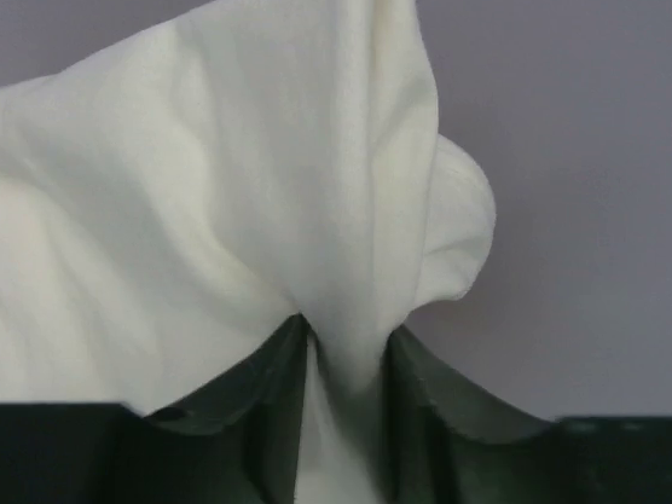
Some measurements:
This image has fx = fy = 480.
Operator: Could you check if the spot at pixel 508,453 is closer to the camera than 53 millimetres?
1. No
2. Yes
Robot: 2.
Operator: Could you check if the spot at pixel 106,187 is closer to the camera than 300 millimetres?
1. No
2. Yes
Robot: 2.
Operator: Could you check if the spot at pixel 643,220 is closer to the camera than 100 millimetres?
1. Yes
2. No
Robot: 2.
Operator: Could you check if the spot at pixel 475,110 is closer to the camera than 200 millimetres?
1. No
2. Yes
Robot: 1.
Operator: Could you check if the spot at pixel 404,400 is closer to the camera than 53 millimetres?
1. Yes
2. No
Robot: 2.
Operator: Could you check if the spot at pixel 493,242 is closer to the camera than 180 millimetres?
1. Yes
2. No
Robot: 2.
